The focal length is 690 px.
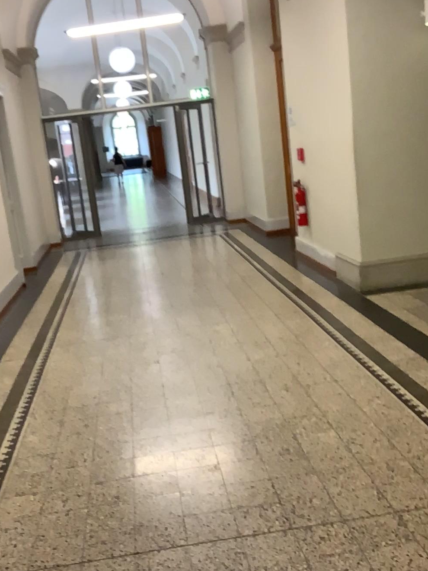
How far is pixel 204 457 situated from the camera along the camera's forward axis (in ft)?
10.8

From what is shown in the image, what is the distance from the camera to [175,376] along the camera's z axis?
4415 millimetres

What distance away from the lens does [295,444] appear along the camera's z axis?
3337mm

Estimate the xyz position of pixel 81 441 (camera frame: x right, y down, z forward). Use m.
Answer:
(-0.69, 0.82, 3.60)

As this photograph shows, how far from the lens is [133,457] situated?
11.0 feet

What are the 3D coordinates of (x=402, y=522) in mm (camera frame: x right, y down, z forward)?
(695, 876, 2606)

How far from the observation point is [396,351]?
4.46 metres

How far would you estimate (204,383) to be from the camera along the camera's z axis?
426cm

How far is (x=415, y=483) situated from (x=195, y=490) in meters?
0.91

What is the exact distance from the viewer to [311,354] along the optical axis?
15.0 feet

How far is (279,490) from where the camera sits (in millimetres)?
2931

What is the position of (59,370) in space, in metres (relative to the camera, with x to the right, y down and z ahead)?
(-1.08, 0.59, 4.79)

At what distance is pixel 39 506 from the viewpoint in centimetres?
299
